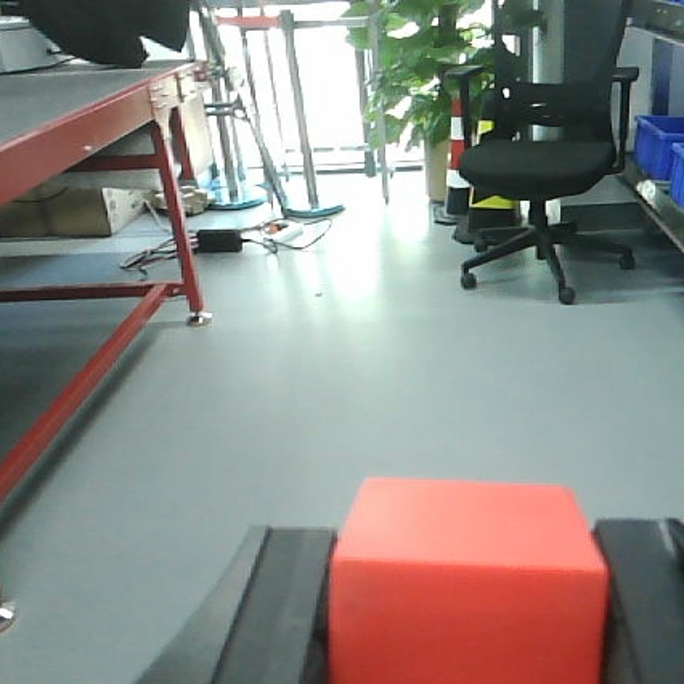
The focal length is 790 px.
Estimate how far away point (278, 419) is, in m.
2.072
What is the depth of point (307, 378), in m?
2.271
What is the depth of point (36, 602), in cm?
151.2
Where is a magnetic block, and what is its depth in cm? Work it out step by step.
Pixel: (472, 585)
Edge pixels: (329, 624), (602, 624)
Size in the image = 602 - 329 = 273 px
Actual size ~ 3.1 cm
Distance from the camera = focal length * actual size / size in the image = 790 * 3.1 / 273 = 9.0 cm
